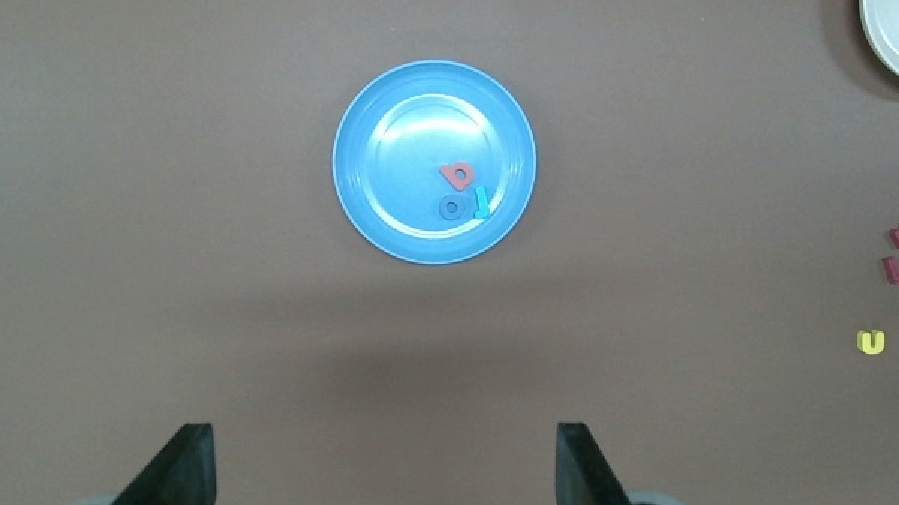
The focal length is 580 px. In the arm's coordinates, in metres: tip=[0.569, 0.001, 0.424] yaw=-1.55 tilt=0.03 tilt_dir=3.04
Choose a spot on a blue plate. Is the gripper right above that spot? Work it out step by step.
Blue plate: pixel (435, 149)
Going straight down, the gripper lands at: (415, 229)
Gap right in the image ≈ 0.021 m
Gap up in the image ≈ 0.080 m
Image right, in the arm's axes = (cos(yaw), sin(yaw)) = (cos(-1.55), sin(-1.55)) = (0.021, -1.000)
Image up, in the arm's axes = (-sin(yaw), cos(yaw)) = (1.000, 0.021)
Move = gap right × image right + gap up × image up = 0.021 × (0.021, -1.000) + 0.080 × (1.000, 0.021) = (0.080, -0.019) m
Target = tip + move = (0.569, 0.001) + (0.080, -0.019) = (0.649, -0.018) m
Distance to move = √(0.080² + (-0.019)²) = 0.082 m
Lined up (within 0.02 m)? 0.082 ≥ 0.02, so no
